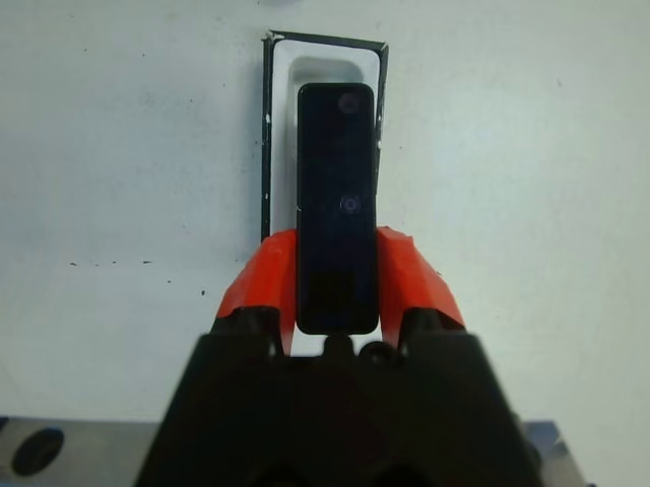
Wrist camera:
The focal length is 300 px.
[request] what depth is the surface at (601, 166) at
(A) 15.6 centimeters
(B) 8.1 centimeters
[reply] (A)
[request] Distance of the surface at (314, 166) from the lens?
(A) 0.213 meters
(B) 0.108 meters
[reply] (B)
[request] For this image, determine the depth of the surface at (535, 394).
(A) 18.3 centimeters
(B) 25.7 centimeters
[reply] (A)
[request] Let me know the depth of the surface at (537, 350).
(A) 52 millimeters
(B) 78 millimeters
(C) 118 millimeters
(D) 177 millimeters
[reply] (D)
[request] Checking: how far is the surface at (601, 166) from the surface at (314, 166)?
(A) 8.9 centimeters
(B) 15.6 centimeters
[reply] (B)
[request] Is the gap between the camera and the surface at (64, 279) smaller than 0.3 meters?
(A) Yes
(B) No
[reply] (A)
